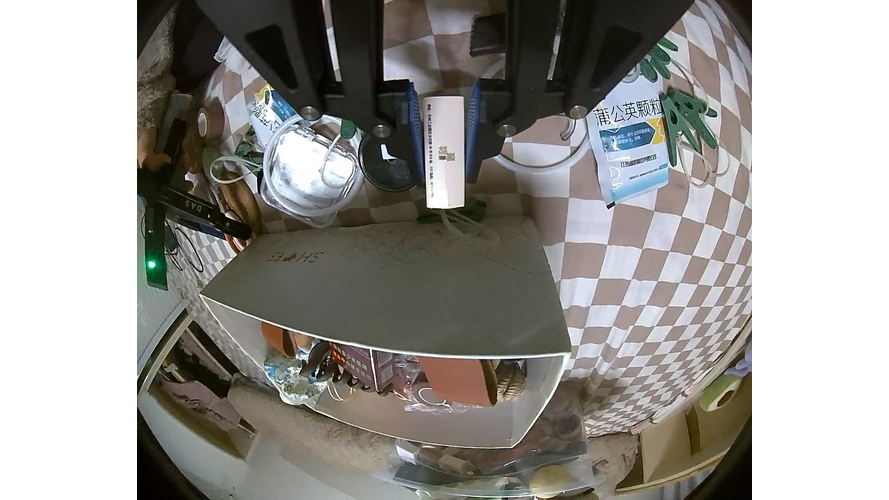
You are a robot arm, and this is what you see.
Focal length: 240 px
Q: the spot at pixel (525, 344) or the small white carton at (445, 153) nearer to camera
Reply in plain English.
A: Closer: the spot at pixel (525, 344)
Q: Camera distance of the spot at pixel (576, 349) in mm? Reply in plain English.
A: It's 244 mm away.
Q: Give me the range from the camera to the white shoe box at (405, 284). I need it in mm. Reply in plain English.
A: Estimated at 117 mm.
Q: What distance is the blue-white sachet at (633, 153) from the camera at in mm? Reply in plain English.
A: 111 mm, roughly.
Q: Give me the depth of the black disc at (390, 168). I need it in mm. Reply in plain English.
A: 146 mm, roughly.
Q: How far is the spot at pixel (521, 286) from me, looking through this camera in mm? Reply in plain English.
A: Roughly 105 mm.
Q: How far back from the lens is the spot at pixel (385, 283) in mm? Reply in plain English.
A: Roughly 119 mm from the viewpoint.
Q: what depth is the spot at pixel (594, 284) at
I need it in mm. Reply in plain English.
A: Its depth is about 186 mm.
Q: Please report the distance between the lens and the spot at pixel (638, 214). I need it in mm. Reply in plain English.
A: It's about 140 mm away.
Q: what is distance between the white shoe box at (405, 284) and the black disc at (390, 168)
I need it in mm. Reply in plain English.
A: Around 76 mm.
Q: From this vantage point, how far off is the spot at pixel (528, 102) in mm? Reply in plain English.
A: Around 63 mm.
